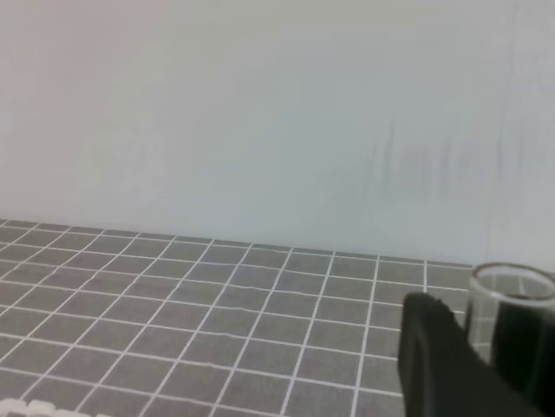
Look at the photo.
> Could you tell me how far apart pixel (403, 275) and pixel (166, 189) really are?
0.290 m
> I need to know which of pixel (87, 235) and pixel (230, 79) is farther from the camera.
Pixel (87, 235)
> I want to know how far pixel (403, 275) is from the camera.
0.547 m
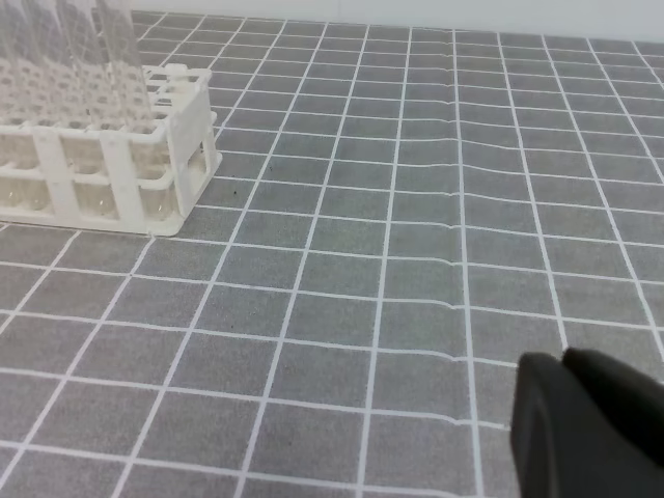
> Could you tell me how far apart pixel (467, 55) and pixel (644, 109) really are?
0.184 m
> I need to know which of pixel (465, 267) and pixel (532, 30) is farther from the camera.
Pixel (532, 30)
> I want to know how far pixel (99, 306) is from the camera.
0.344 m
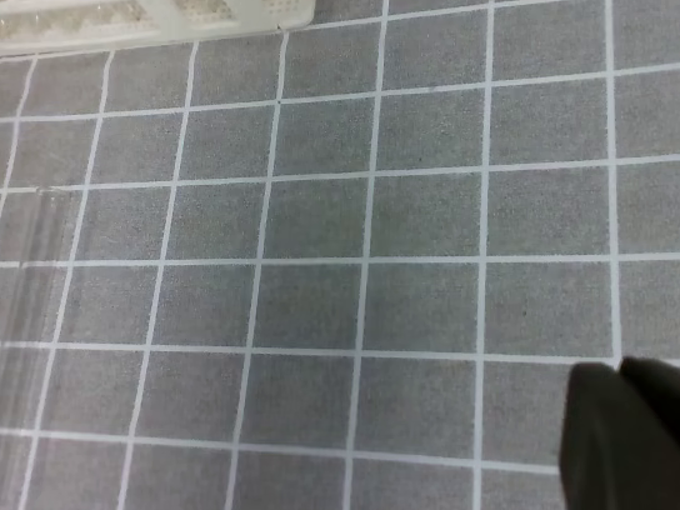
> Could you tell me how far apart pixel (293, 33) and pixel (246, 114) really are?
0.046 m
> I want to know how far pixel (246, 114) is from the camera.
0.358 m
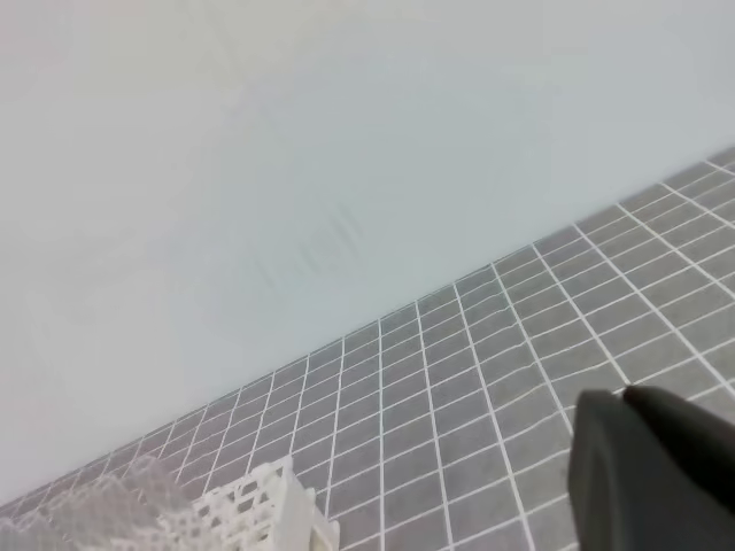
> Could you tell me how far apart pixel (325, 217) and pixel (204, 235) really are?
0.138 m
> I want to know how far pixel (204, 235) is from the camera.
0.788 m
